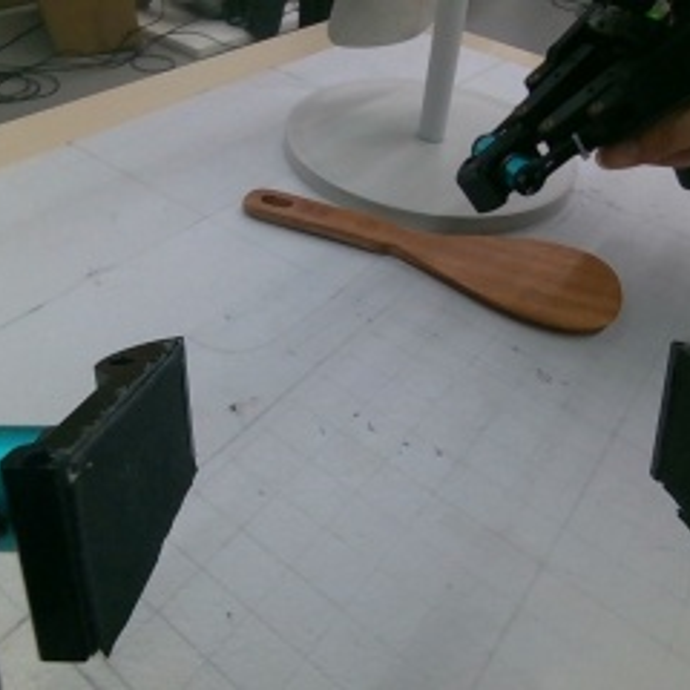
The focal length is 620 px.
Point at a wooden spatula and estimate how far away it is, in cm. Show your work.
Position in the image: (541, 280)
Edge pixels: (249, 198), (619, 304)
Apparent size = √((619 − 249)² + (304 − 198)²) = 385 px
Real size ≈ 21.8 cm
Depth = focal length × real size ÷ apparent size = 620 × 21.8 ÷ 385 = 35.1 cm
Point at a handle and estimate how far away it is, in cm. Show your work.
Position in the image: (274, 208)
Edge pixels: (245, 197), (405, 243)
Apparent size = √((405 − 245)² + (243 − 197)²) = 166 px
Real size ≈ 10.0 cm
Depth = focal length × real size ÷ apparent size = 620 × 10.0 ÷ 166 = 37.3 cm
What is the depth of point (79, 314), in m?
0.298
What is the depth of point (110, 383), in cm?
8.2
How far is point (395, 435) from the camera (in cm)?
26.3
